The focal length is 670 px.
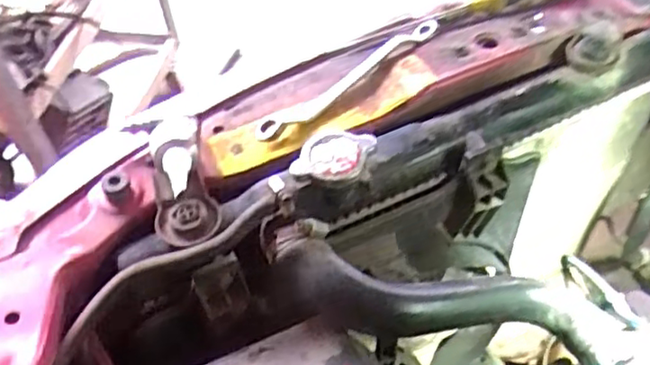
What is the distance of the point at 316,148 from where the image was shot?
451 millimetres

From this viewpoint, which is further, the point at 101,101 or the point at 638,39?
the point at 101,101

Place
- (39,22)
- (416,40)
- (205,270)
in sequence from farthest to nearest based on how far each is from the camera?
(39,22)
(416,40)
(205,270)

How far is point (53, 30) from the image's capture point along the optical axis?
136.5cm

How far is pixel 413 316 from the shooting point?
444 millimetres

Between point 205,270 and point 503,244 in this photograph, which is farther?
point 503,244

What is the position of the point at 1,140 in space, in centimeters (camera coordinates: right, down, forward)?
(-67.8, -8.8, 139.7)

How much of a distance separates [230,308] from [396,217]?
5.59 inches

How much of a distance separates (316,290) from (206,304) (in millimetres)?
79

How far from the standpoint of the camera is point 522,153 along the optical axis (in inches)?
20.92

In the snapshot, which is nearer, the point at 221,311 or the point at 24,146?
the point at 221,311

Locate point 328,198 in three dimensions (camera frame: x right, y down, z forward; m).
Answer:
(0.002, 0.011, 0.461)

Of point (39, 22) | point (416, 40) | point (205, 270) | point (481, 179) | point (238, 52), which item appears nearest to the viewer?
point (205, 270)

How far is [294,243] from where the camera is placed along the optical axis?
0.44 metres

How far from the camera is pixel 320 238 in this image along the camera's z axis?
1.459 feet

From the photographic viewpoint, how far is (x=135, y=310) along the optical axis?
45.8 centimetres

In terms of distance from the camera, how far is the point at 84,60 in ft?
5.95

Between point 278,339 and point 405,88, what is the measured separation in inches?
8.67

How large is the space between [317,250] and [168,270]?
99mm

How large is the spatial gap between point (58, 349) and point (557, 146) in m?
0.46

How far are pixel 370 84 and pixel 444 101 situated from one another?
0.06m

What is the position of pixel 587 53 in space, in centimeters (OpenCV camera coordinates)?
(21.1, -10.4, 53.6)

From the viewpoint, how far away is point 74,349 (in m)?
0.43
